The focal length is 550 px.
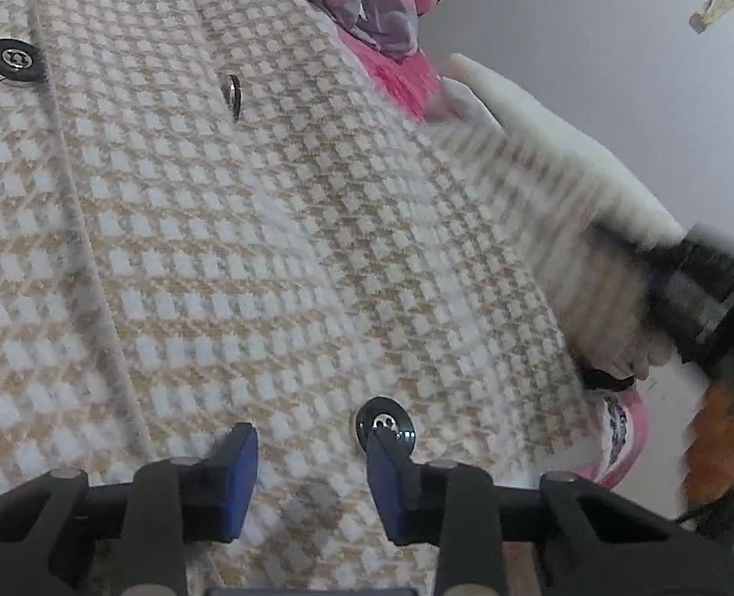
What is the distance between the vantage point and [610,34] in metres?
1.574

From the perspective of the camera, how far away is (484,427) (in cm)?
24.3

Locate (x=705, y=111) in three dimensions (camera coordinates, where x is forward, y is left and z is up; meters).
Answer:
(1.375, -1.042, 0.567)

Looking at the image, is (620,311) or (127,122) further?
(620,311)

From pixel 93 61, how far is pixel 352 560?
0.213 m

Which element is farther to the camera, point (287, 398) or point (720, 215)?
point (720, 215)

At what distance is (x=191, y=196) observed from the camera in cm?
19.3

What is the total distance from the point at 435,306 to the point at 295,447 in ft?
0.377

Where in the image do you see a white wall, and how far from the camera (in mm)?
(709, 90), 1365 mm

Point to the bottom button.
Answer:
[386,419]

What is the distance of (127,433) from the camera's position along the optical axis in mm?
127

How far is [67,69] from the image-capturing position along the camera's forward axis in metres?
0.180

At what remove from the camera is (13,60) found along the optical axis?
0.530ft

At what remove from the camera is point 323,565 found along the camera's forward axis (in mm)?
142

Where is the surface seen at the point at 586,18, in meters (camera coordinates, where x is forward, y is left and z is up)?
(1.630, -0.784, 0.964)

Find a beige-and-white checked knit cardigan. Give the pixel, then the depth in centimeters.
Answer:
[174, 220], 18.2 centimeters

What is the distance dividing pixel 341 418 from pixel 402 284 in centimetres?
8.5

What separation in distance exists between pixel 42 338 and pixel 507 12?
2119mm

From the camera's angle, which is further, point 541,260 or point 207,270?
point 541,260

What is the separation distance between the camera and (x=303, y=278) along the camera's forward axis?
8.70 inches
